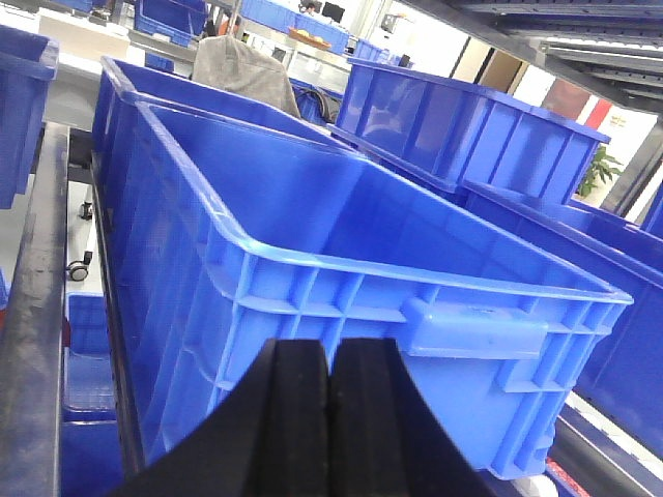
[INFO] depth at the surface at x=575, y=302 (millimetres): 357
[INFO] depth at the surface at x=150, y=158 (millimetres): 417
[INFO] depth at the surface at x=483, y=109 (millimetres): 808
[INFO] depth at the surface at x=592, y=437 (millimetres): 537
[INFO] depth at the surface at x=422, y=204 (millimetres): 587
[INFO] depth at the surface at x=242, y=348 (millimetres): 245
